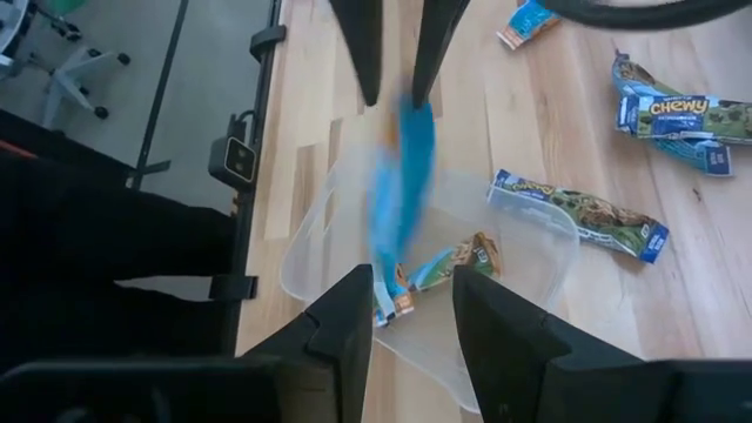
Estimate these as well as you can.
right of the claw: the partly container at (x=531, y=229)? Yes.
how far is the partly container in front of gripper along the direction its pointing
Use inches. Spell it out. Eight inches.
